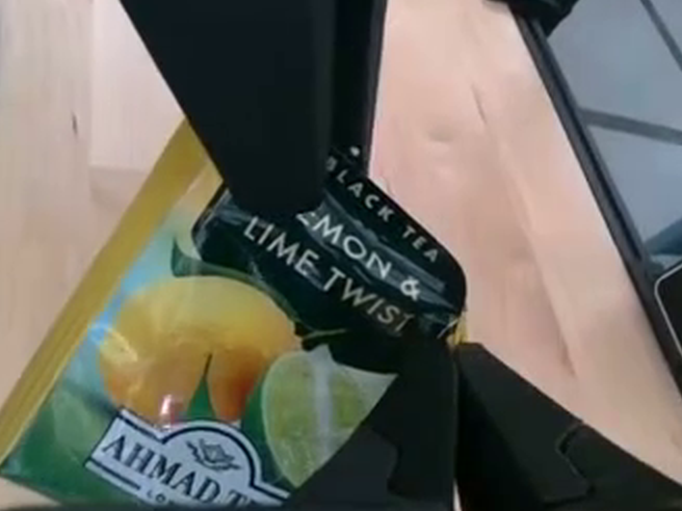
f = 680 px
**Question:** depth from camera for the spot at column 258, row 92
A) 9.1 cm
B) 4.3 cm
**Answer:** A) 9.1 cm

**Question:** What's the as-the-crow-flies distance from the yellow-green lemon-and-lime tea sachet seen at column 190, row 389 to the spot at column 560, row 381?
A) 43.5 cm
B) 9.1 cm
C) 19.9 cm
**Answer:** C) 19.9 cm

**Question:** What depth would a depth sensor at the camera report for the yellow-green lemon-and-lime tea sachet seen at column 190, row 389?
A) 6.0 cm
B) 10.4 cm
C) 3.4 cm
**Answer:** B) 10.4 cm

**Question:** Distance of the spot at column 529, row 323 from the lens?
A) 27.7 cm
B) 13.3 cm
**Answer:** A) 27.7 cm

